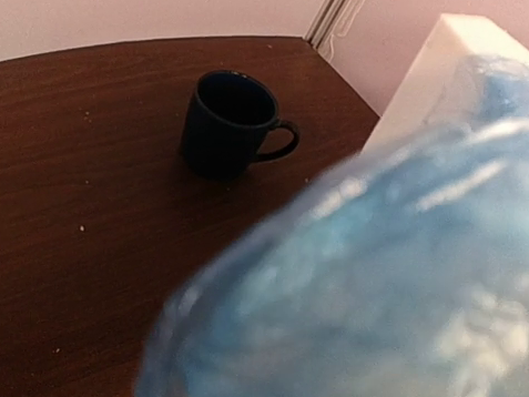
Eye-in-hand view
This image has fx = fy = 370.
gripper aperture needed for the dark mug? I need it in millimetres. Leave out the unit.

108

